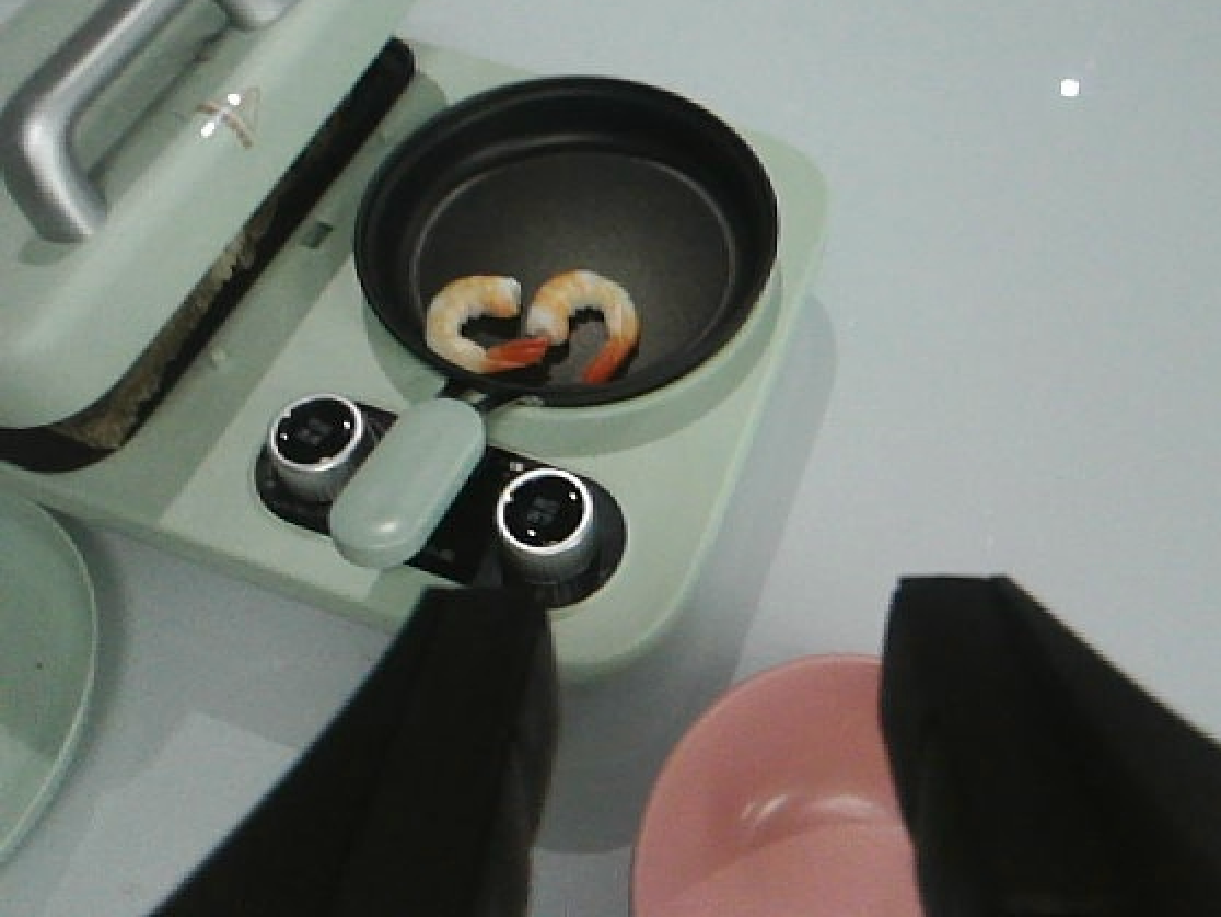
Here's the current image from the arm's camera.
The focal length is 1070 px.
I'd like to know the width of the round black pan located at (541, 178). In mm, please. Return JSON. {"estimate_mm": 163}
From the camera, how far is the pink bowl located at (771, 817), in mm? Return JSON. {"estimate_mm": 354}
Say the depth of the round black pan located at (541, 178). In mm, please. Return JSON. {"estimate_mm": 467}
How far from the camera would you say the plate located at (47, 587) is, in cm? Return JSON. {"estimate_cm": 40.7}
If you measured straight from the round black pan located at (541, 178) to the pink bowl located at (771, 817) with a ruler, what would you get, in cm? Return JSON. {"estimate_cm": 27.1}
